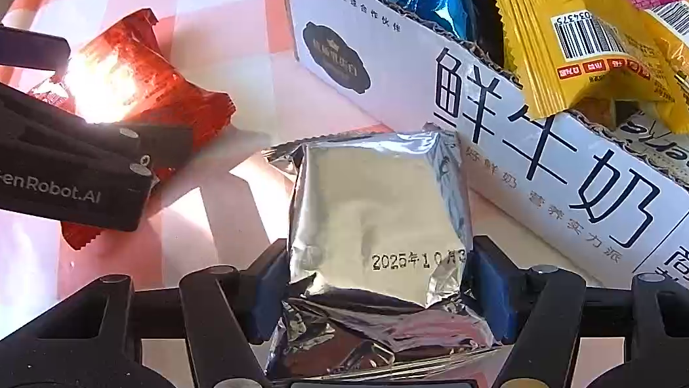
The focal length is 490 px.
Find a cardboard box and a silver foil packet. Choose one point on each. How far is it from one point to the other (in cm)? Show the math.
Cardboard box: at (562, 174), depth ~ 14.3 cm
Silver foil packet: at (380, 207), depth ~ 12.9 cm
Gap across the image ~ 5.6 cm
Depth gap = 14.3 - 12.9 = 1.4 cm
Straight-line distance = sqrt(gap across the image**2 + depth gap**2) = sqrt(5.6**2 + 1.4**2) = 5.8 cm
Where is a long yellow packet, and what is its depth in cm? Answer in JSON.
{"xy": [577, 41], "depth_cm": 13.2}
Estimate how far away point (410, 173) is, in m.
0.135
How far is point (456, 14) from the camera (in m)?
0.173
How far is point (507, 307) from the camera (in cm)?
9.3
